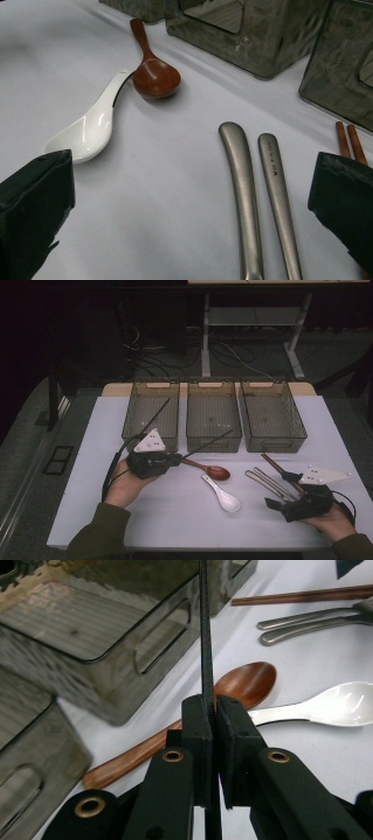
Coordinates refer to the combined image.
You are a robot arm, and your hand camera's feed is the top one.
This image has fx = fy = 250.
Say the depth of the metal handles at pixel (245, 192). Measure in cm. About 15.4 cm
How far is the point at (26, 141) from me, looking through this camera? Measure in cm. About 19.6 cm
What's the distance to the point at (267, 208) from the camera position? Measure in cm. About 15.1 cm
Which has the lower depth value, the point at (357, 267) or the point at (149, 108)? The point at (357, 267)
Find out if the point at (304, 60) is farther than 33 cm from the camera No
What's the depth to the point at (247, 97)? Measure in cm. About 21.8 cm
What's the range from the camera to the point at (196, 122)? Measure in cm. About 20.2 cm
